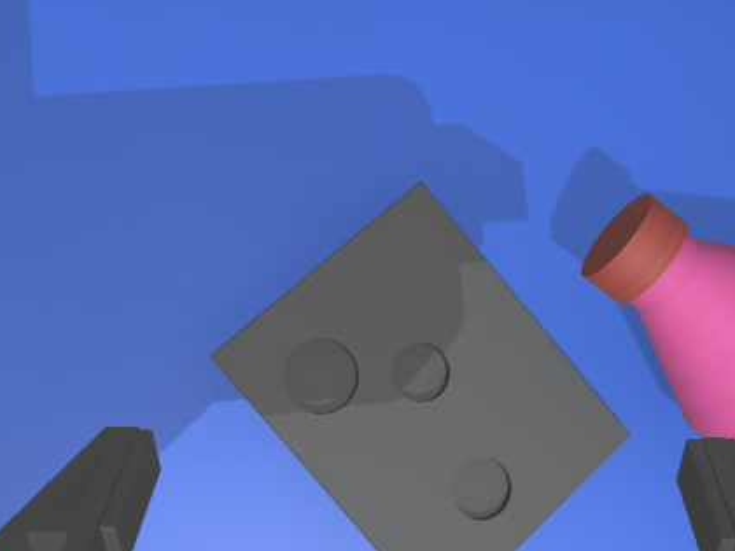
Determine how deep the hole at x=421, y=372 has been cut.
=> 0.5 centimeters
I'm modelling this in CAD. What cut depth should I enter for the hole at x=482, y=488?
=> 0.4 centimeters
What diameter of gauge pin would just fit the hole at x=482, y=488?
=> 1.8 centimeters
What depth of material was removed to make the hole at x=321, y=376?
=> 0.5 centimeters
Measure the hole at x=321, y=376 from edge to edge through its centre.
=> 2.2 centimeters
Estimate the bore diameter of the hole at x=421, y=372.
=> 1.8 centimeters
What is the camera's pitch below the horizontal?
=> 78°
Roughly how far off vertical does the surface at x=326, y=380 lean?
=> 90°
